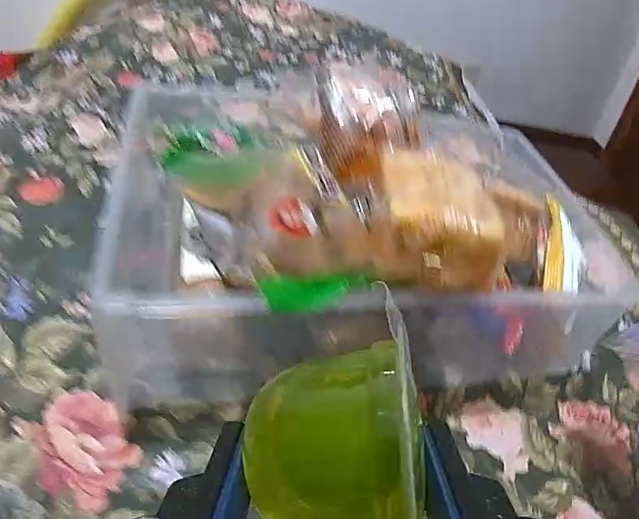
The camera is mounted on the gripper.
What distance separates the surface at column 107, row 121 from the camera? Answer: 15.9 in
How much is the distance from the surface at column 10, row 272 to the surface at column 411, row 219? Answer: 8.1 in
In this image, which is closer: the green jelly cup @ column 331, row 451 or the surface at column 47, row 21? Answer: the green jelly cup @ column 331, row 451
